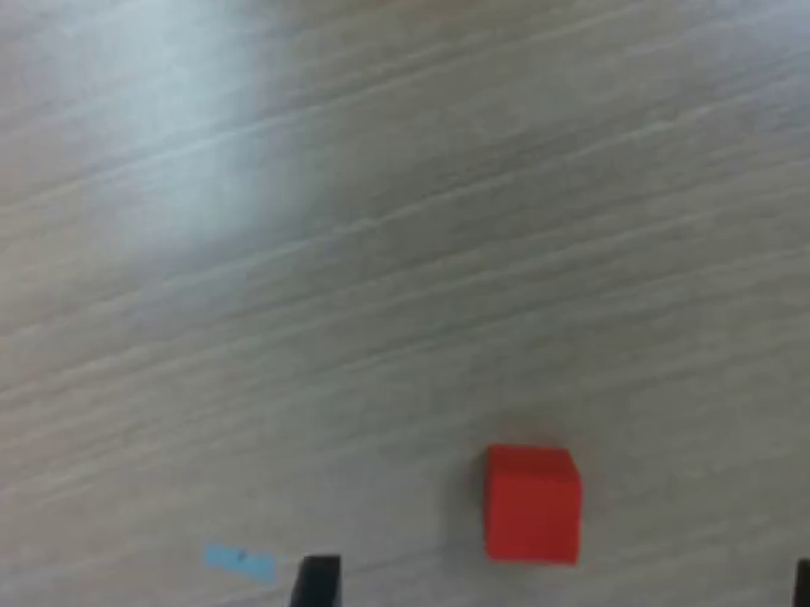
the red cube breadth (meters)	0.03
